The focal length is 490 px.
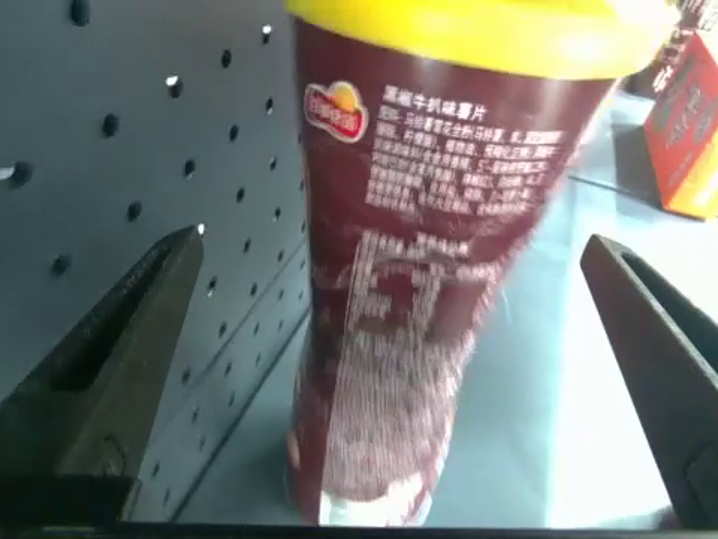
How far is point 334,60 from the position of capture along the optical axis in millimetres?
83

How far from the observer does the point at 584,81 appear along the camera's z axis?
78mm

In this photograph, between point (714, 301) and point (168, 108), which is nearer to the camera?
point (168, 108)

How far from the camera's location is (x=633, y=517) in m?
0.23

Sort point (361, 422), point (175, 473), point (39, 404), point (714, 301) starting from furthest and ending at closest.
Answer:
point (714, 301) → point (175, 473) → point (361, 422) → point (39, 404)

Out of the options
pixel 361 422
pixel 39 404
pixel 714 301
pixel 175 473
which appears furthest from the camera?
pixel 714 301

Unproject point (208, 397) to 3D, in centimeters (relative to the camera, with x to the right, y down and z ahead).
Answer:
(-6.2, 5.3, 20.3)

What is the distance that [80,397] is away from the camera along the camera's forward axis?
75 mm

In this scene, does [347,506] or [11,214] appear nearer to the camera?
[11,214]

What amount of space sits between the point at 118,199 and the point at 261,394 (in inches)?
6.20

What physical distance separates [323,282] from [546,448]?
7.67 inches

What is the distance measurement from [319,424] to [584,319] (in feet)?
0.82

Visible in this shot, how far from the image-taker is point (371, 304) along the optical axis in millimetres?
111

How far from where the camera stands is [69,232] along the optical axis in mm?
107

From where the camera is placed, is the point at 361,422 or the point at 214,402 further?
the point at 214,402

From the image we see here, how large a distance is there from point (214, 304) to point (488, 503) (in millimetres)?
153

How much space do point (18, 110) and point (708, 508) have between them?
136mm

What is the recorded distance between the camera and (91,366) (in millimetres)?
84

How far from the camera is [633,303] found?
10.2 centimetres

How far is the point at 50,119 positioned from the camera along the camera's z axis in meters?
0.09

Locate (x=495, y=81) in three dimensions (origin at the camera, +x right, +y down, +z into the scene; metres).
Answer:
(0.021, -0.029, 0.076)

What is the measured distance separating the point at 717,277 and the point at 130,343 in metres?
0.45

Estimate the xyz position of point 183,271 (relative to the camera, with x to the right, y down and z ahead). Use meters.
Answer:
(-0.040, 0.000, 0.112)
